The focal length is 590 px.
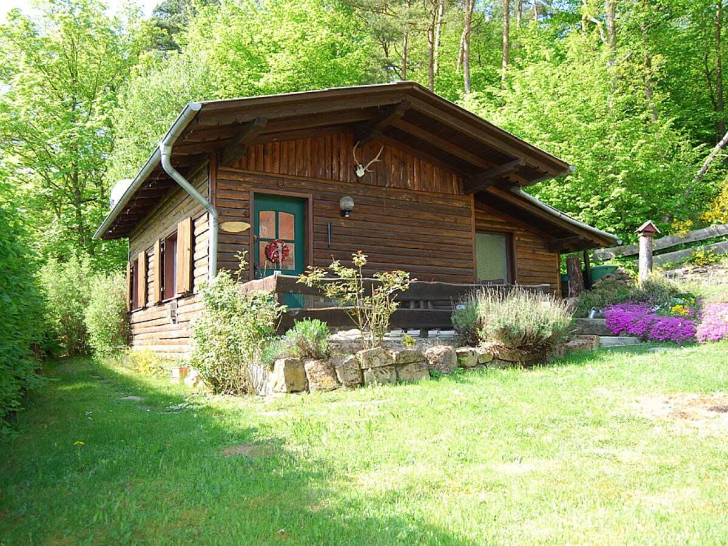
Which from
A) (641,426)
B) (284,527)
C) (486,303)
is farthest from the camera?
(486,303)

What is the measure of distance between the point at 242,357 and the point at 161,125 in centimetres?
1591

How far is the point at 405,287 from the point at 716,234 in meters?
12.9

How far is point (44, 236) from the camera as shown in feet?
70.1

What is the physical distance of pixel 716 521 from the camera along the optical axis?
2.94 metres

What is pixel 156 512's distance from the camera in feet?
10.8

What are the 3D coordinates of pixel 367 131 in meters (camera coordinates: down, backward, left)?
(-2.55, -10.64, -0.07)

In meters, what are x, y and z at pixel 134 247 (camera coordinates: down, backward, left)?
(-0.68, -16.03, 6.23)

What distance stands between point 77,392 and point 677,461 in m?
7.78

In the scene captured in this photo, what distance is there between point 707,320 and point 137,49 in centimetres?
2530

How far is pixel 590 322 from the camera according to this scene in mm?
11414

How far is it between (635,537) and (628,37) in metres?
24.9

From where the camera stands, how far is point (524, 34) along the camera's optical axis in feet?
87.2

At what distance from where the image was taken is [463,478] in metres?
3.71

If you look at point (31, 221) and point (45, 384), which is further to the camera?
point (45, 384)

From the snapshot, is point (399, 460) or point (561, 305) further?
point (561, 305)

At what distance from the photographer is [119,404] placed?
23.3 ft

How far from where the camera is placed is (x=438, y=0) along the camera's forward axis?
78.0ft

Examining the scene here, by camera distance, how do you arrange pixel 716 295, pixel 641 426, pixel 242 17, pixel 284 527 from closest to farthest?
1. pixel 284 527
2. pixel 641 426
3. pixel 716 295
4. pixel 242 17

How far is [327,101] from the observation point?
948cm

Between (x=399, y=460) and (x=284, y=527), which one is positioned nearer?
(x=284, y=527)

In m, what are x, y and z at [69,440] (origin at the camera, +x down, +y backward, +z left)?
(1.45, -5.10, 2.54)

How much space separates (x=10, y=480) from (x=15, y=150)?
20.6m
